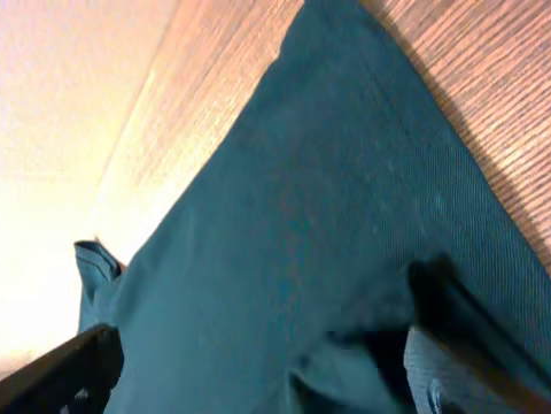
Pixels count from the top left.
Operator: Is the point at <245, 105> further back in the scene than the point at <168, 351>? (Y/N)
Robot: N
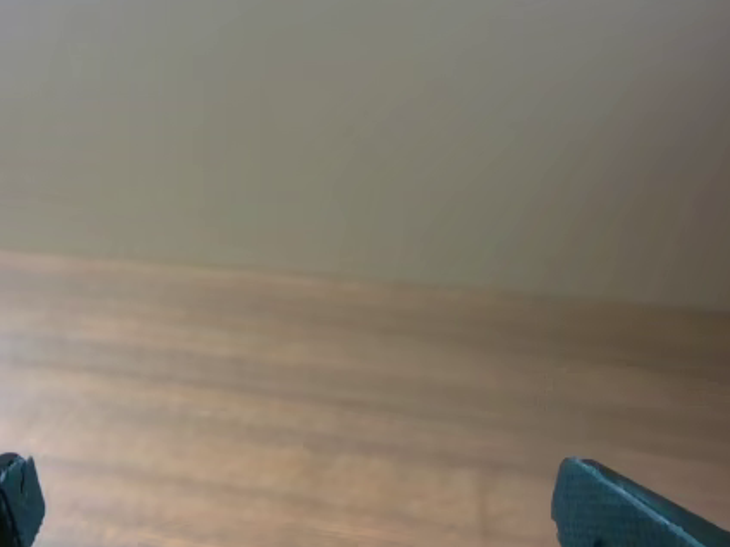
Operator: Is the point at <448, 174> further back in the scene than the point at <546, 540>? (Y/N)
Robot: Y
